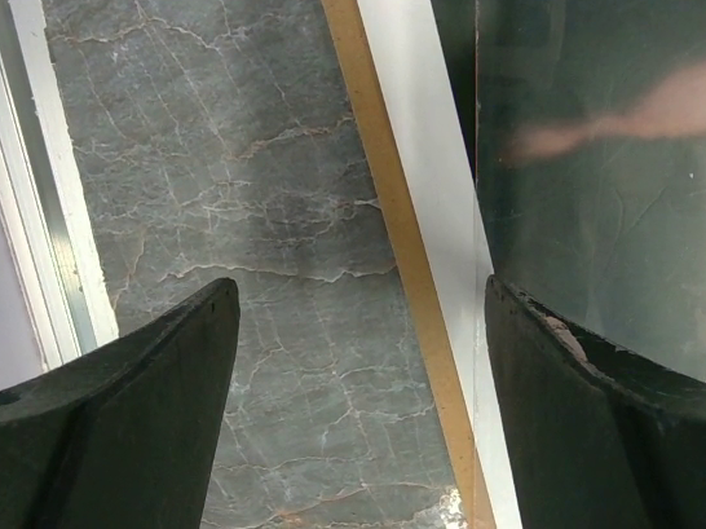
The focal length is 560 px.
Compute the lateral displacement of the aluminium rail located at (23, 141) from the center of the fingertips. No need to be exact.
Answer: Something like 11 cm left.
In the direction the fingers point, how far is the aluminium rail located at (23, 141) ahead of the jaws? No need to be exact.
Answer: Around 6 cm forward.
